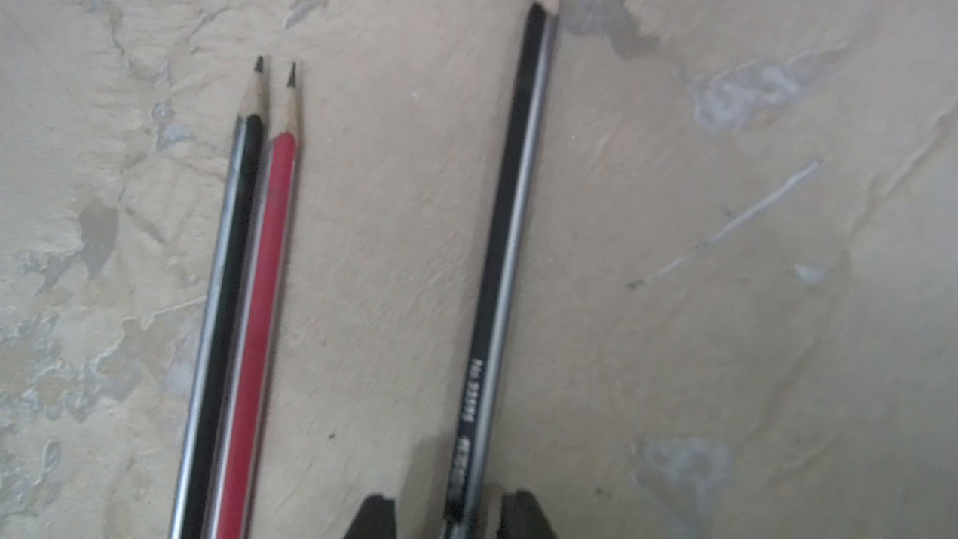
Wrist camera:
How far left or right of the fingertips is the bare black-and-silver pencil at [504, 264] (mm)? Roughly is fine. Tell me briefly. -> 11 mm right, approximately.
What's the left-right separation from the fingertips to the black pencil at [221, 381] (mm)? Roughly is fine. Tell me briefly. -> 54 mm left.
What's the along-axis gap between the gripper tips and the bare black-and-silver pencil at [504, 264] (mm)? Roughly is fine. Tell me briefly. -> The bare black-and-silver pencil at [504, 264]: 31 mm.
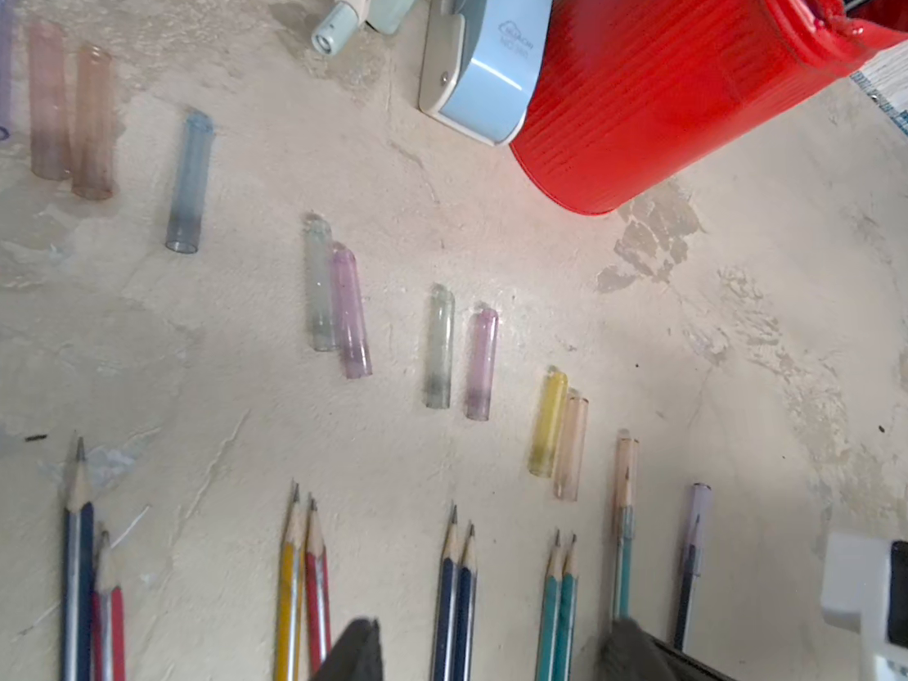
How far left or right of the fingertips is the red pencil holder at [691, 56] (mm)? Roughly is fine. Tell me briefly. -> 74 mm right, approximately.
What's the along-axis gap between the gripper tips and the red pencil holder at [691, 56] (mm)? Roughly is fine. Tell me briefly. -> The red pencil holder at [691, 56]: 171 mm.
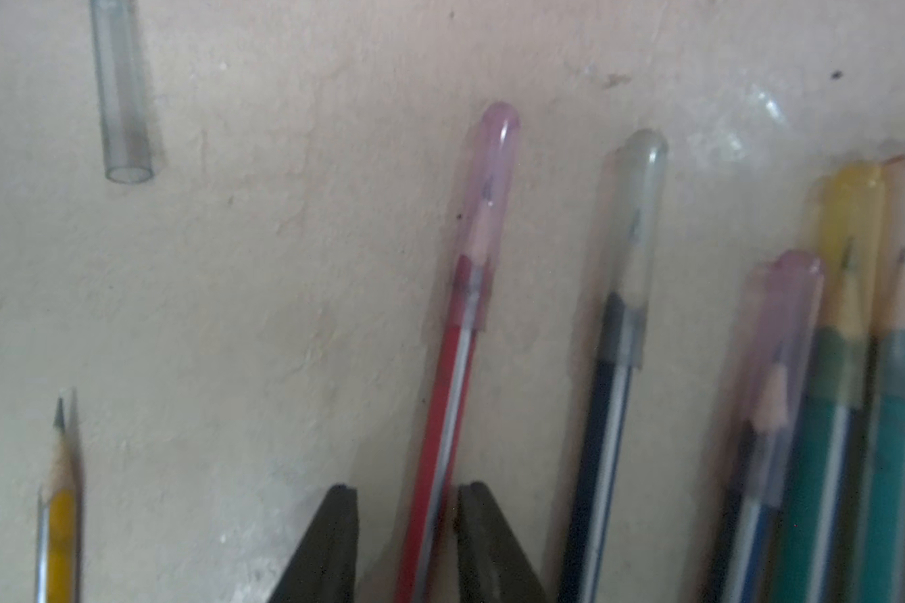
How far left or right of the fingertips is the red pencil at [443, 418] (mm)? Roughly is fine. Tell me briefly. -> 7 mm right, approximately.
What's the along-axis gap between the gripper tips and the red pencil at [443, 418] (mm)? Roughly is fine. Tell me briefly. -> The red pencil at [443, 418]: 12 mm.
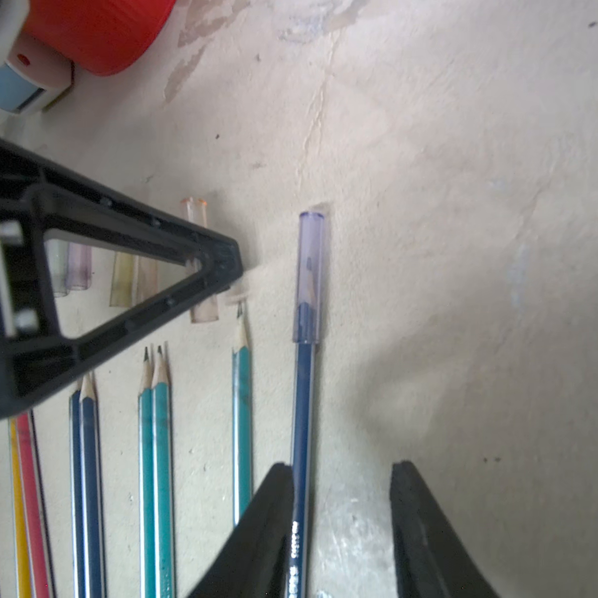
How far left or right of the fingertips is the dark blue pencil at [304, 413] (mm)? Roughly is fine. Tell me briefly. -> 15 mm left, approximately.
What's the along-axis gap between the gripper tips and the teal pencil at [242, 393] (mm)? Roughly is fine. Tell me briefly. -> The teal pencil at [242, 393]: 45 mm.
